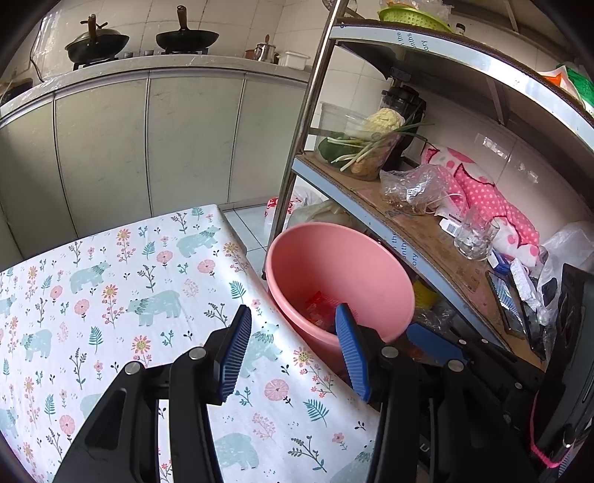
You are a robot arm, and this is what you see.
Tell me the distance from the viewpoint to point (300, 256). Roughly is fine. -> 38 cm.
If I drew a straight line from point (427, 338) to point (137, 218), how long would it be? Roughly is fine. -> 110 cm.
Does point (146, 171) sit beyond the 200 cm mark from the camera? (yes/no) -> No.
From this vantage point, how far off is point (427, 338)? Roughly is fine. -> 15 cm.
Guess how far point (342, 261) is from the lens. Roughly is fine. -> 41 cm.
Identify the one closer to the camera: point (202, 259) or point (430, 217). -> Point (202, 259).
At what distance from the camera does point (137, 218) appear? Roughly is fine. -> 85 cm.
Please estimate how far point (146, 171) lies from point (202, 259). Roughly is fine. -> 76 cm.
